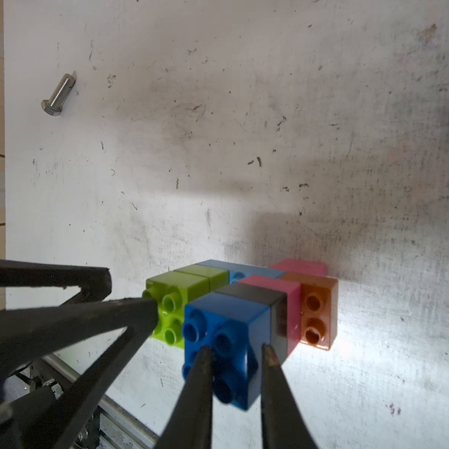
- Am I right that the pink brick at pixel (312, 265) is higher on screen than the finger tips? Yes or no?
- yes
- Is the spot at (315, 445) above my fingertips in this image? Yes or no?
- no
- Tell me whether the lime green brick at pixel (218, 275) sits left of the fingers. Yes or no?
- yes
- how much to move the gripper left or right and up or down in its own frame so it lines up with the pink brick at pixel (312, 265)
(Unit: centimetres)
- right by 5.4 centimetres, down by 2.3 centimetres
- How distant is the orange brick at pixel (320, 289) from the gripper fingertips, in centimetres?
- about 6.3 centimetres
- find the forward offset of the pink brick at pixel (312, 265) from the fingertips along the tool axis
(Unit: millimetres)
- about 88 millimetres
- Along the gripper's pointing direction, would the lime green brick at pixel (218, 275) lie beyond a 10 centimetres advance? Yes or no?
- no
